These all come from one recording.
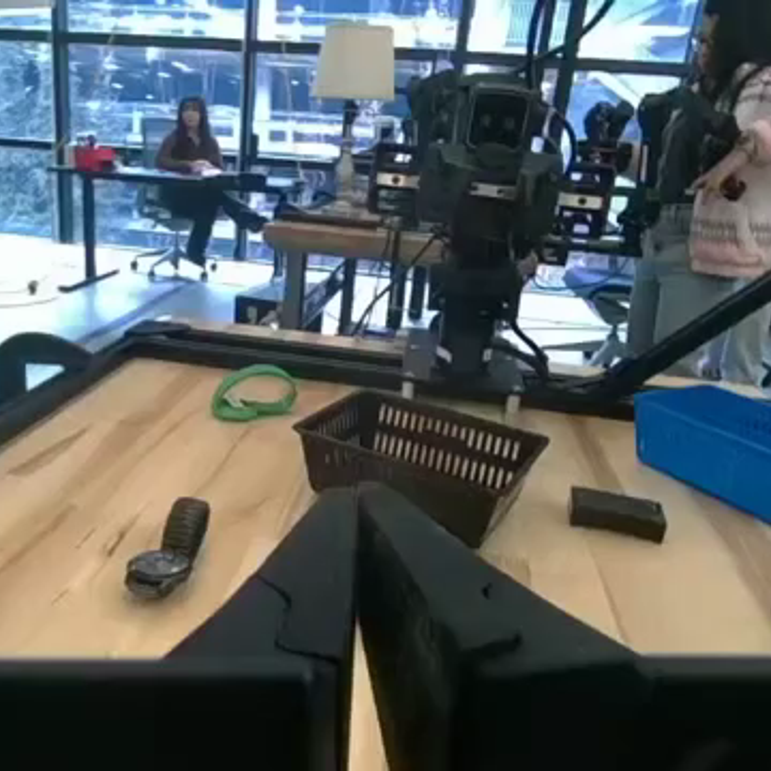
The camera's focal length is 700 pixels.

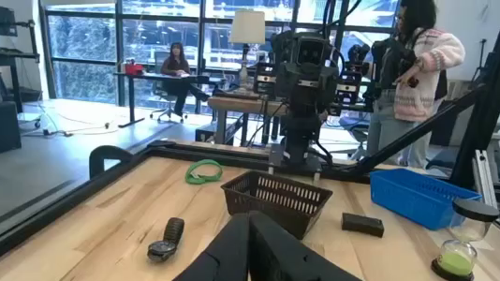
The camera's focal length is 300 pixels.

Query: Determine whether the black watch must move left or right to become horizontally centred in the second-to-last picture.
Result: right
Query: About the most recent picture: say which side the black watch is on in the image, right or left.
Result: left
